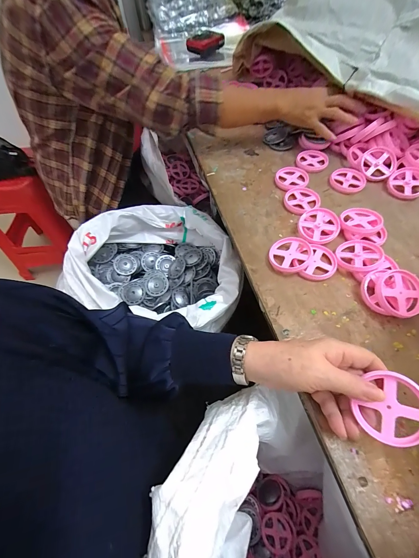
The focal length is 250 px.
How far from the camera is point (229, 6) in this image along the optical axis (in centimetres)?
101.1

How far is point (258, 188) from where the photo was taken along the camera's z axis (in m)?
0.510

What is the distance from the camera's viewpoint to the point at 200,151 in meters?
0.584

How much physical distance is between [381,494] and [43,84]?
0.846 meters

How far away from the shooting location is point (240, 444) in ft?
0.855

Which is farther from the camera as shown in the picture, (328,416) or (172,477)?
(328,416)

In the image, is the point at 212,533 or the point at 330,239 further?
the point at 330,239

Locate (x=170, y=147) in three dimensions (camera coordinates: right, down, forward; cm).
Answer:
(-13.0, -43.9, 84.7)

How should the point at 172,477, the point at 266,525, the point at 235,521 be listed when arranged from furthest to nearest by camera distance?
1. the point at 266,525
2. the point at 235,521
3. the point at 172,477

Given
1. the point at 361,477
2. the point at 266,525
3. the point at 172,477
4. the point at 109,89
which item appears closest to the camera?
the point at 172,477

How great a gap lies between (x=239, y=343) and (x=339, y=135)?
52.2 centimetres

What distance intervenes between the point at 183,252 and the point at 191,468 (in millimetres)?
495

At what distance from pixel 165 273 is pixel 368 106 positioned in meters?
0.582

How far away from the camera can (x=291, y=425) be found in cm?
36.0

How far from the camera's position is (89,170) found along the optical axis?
0.674 m

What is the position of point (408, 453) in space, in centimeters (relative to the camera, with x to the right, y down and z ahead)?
(20.8, 18.3, 26.5)

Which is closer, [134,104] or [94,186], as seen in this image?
[134,104]

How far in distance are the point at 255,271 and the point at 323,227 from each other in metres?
0.139

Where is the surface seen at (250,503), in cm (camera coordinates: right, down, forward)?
(9.5, 51.9, 58.6)

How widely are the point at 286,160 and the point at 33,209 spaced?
95.1 cm

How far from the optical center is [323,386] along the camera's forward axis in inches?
9.59

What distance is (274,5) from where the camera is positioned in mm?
1060

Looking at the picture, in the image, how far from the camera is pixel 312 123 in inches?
21.16
